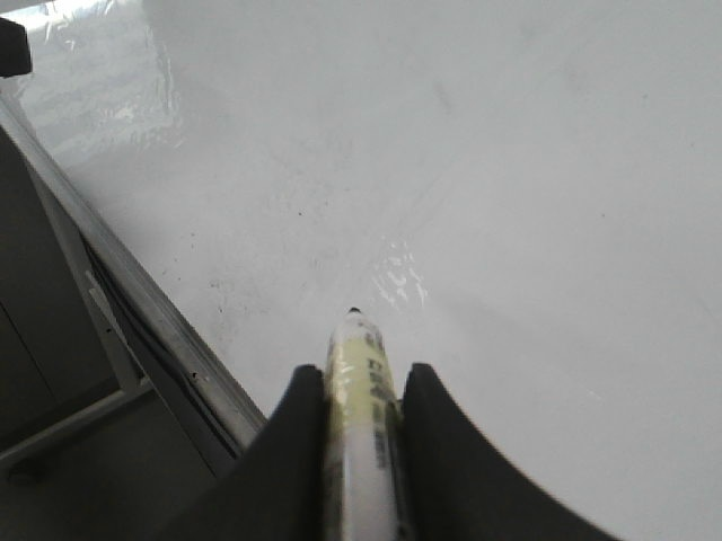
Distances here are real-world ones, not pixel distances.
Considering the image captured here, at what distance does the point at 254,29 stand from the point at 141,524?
107.4 centimetres

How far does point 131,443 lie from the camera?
47.37 inches

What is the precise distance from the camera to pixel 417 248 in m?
0.262

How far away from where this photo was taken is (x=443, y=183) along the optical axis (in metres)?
0.261

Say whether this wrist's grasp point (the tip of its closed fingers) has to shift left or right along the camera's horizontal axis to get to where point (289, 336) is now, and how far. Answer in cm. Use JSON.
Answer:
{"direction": "left", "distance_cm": 4.1}

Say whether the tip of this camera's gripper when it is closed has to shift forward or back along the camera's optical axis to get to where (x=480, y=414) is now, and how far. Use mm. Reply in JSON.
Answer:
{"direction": "forward", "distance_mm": 115}

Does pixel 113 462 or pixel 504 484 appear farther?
pixel 113 462

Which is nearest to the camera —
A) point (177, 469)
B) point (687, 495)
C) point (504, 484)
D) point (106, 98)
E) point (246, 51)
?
point (504, 484)

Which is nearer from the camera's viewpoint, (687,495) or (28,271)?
(687,495)

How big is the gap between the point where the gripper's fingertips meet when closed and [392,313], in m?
0.147

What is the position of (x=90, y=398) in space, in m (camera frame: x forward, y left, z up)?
(1.215, 0.599, -0.305)

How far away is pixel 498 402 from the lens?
22.8 centimetres

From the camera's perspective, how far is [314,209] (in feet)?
0.990

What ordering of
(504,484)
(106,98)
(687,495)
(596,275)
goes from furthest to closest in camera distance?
(106,98), (596,275), (687,495), (504,484)

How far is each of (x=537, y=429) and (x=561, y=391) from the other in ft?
0.059

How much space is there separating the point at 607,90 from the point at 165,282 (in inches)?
10.72

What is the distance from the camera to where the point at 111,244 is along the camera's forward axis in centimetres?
39.1

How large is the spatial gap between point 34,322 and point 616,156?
111.1 cm

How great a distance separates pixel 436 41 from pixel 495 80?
44 mm

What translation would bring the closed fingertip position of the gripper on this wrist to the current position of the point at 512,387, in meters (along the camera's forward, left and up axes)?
(0.109, -0.059, -0.021)

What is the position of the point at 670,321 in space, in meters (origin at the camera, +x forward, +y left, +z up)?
(0.200, -0.109, -0.023)

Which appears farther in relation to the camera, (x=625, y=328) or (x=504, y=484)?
(x=625, y=328)

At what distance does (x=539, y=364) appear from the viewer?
0.221m

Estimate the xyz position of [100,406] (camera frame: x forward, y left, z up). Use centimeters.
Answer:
(122.0, 58.0, -32.3)

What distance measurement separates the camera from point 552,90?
0.240 meters

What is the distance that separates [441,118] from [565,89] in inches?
2.28

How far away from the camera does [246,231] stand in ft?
1.070
